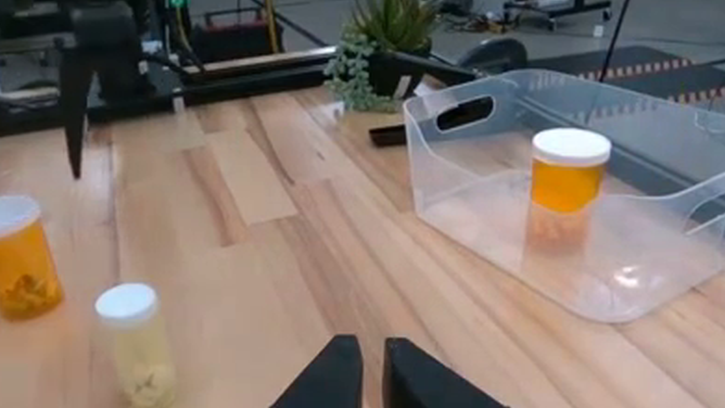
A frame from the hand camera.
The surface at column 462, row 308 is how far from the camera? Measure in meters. 0.357 m
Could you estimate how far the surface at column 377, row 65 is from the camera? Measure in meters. 0.658 m
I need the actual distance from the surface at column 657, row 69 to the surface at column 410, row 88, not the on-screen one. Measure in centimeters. 348.3 cm
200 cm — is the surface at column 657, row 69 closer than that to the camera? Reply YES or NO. NO
